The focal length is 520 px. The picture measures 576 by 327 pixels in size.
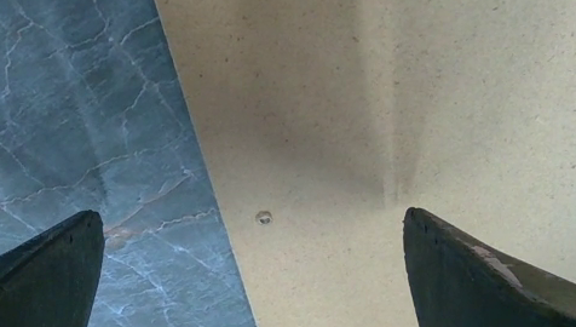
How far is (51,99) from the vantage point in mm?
130

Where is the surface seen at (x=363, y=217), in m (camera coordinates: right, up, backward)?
(0.024, -0.017, -0.167)

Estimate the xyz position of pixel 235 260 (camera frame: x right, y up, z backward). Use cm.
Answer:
(-1.8, -3.3, -17.5)

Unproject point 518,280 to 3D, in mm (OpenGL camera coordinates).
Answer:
(41, -21, -95)

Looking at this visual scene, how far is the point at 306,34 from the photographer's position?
12.4 cm

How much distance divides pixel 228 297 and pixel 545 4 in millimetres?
136

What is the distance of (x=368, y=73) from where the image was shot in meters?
0.13

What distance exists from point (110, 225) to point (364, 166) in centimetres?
8.0

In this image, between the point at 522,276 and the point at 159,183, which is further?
the point at 159,183

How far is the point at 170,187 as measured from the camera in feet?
0.50

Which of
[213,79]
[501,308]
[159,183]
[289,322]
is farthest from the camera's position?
[289,322]

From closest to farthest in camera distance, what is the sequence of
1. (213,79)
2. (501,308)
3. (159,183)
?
(501,308)
(213,79)
(159,183)

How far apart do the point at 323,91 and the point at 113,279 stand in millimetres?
100

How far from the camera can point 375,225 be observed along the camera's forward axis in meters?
0.17

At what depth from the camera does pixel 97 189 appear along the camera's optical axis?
0.495 ft

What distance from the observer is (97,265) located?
14.0cm

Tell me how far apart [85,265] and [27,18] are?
0.200ft

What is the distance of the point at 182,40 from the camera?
121 millimetres

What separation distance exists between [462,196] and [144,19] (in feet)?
0.35

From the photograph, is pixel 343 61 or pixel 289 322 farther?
pixel 289 322

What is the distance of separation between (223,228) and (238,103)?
0.160ft

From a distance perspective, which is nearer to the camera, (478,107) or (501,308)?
(501,308)

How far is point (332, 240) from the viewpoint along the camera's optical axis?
173mm
